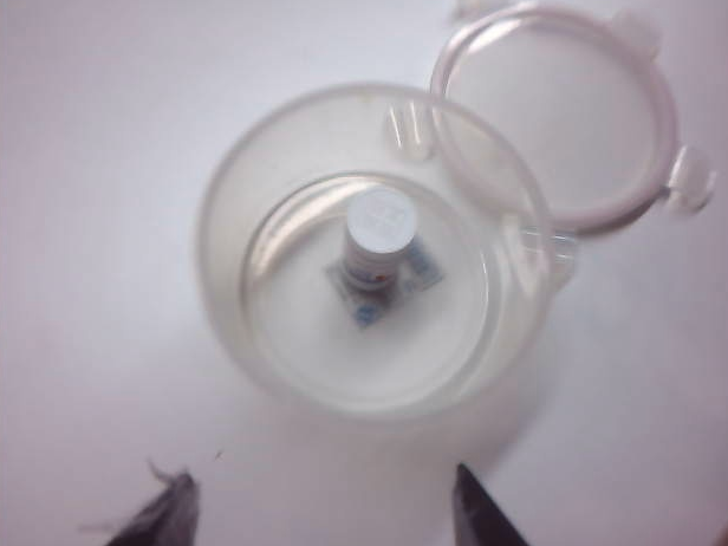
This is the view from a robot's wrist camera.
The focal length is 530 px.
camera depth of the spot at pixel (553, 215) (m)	0.311
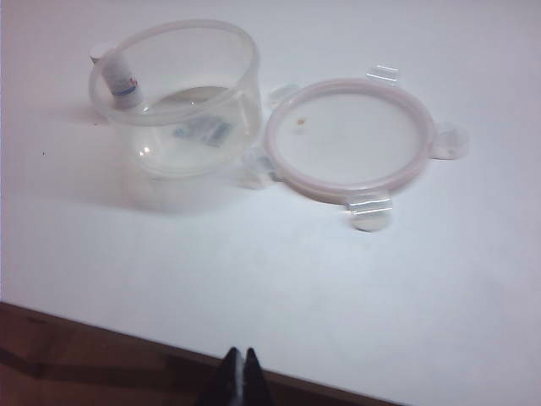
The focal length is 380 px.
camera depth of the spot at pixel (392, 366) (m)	0.242
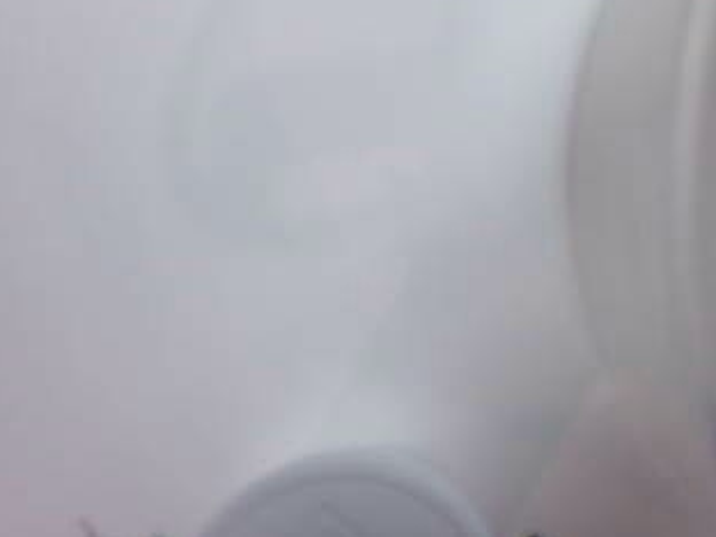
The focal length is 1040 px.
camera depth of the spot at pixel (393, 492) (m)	0.095
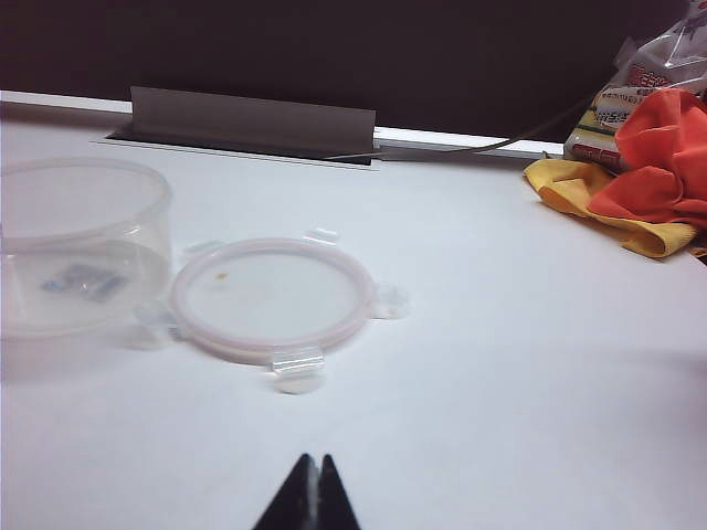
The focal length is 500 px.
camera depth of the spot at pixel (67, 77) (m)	0.774
